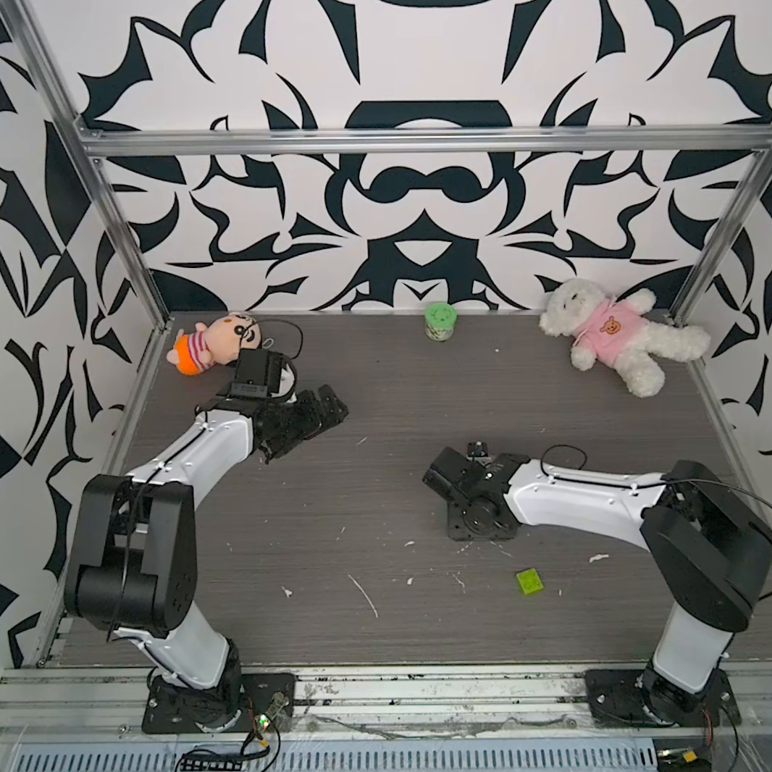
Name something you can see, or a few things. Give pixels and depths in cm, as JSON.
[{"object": "green lidded plastic jar", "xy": [440, 316], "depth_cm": 115.5}, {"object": "white teddy bear pink shirt", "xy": [614, 333], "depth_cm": 108.9}]
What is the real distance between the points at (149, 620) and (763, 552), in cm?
54.0
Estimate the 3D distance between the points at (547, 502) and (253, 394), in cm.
39.8
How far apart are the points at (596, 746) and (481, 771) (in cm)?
15.6
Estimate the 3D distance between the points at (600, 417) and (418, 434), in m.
0.35
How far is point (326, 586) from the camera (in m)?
0.86
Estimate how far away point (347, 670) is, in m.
0.79
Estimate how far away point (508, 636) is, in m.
0.81
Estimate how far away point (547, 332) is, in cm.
118.5
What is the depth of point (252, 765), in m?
0.71
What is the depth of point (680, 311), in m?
1.24
